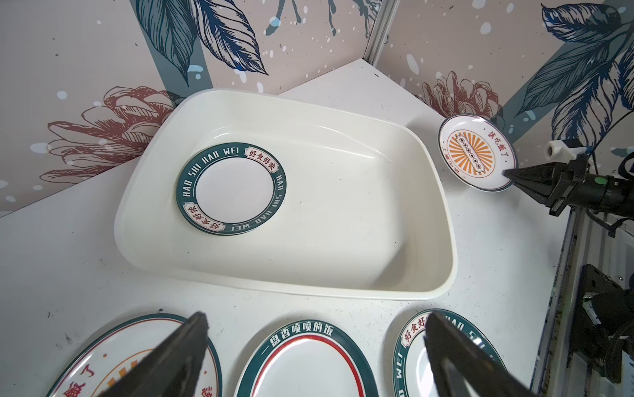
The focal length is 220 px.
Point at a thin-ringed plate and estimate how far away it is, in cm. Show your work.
Position in the image: (309, 361)
Endpoints: (251, 358), (365, 358)
Size in pixels = 365 - 251 = 114 px
Physical size ≈ 15.1 cm
Distance from the camera = focal length * physical size / size in pixels = 220 * 15.1 / 114 = 29.1 cm
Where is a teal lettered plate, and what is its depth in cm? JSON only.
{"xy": [412, 376], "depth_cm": 31.5}
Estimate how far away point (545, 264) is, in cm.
45.4
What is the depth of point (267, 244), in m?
0.372
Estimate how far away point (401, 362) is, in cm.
31.3
